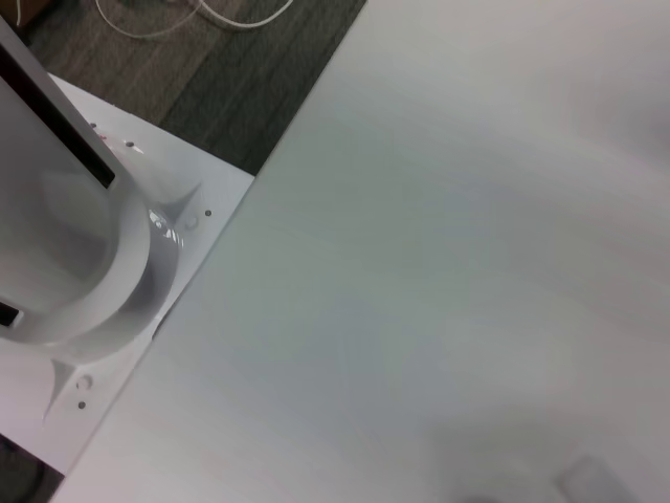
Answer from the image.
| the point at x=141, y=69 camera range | 1110 mm |
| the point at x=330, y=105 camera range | 233 mm |
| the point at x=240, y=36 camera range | 1118 mm |
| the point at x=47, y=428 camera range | 640 mm |
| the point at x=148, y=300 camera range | 667 mm |
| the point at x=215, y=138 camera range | 1060 mm |
